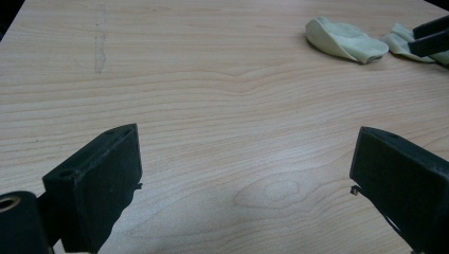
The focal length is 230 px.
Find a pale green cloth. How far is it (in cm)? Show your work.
Position in the image: (339, 39)
Opposite edges: (306, 30), (387, 51)
Span in pixels = √((387 - 306)² + (51 - 30)²) = 84 px
Actual span ≈ 9.7 cm
Distance = focal length × actual span / span in pixels = 230 × 9.7 / 84 = 26.6 cm
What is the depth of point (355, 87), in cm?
23.9
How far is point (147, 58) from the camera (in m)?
0.222
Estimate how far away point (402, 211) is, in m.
0.069
